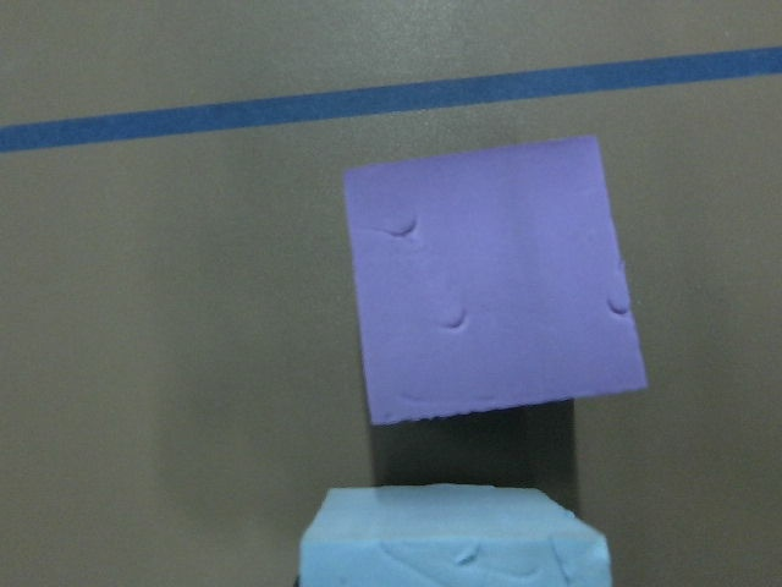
Question: For my lab report, what is the width of the purple block at 489,283 in inches?
Answer: 2.4 in.

Question: What's the z-distance of the blue block at 452,538 from the camera in inches?
Answer: 4.7 in.

